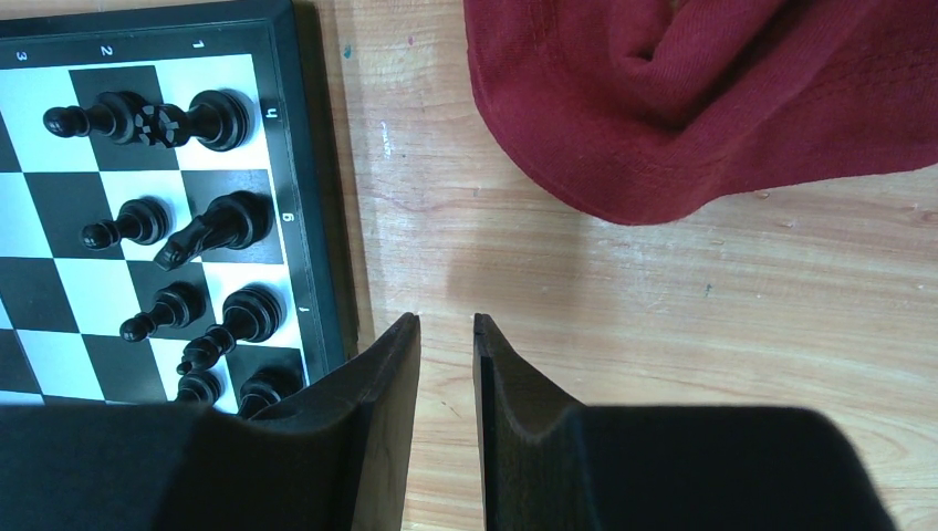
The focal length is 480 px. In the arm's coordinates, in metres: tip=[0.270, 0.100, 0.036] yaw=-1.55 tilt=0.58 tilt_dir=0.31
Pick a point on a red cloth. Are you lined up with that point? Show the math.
Red cloth: at (663, 105)
Where the gripper would land: (459, 300)
Offset right in the image ~ 0.052 m
Offset up in the image ~ 0.065 m
Image right, in the arm's axes = (cos(yaw), sin(yaw)) = (cos(-1.55), sin(-1.55)) = (0.021, -1.000)
Image up, in the arm's axes = (-sin(yaw), cos(yaw)) = (1.000, 0.021)
Move = offset right * image right + offset up * image up = 0.052 * (0.021, -1.000) + 0.065 * (1.000, 0.021) = (0.066, -0.051) m
Target = tip + move = (0.270, 0.100) + (0.066, -0.051) = (0.336, 0.049) m
Distance to move = sqrt(0.066**2 + (-0.051)**2) = 0.083 m
Lined up (within 0.02 m)? 0.083 >= 0.02, so no
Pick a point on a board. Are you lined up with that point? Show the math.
Board: at (239, 49)
Where the gripper would land: (459, 300)
Offset right in the image ~ -0.060 m
Offset up in the image ~ 0.081 m
Image right, in the arm's axes = (cos(yaw), sin(yaw)) = (cos(-1.55), sin(-1.55)) = (0.021, -1.000)
Image up, in the arm's axes = (-sin(yaw), cos(yaw)) = (1.000, 0.021)
Move = offset right * image right + offset up * image up = -0.060 * (0.021, -1.000) + 0.081 * (1.000, 0.021) = (0.080, 0.062) m
Target = tip + move = (0.270, 0.100) + (0.080, 0.062) = (0.350, 0.162) m
Distance to move = sqrt(0.080**2 + 0.062**2) = 0.101 m
Lined up (within 0.02 m)? 0.101 >= 0.02, so no
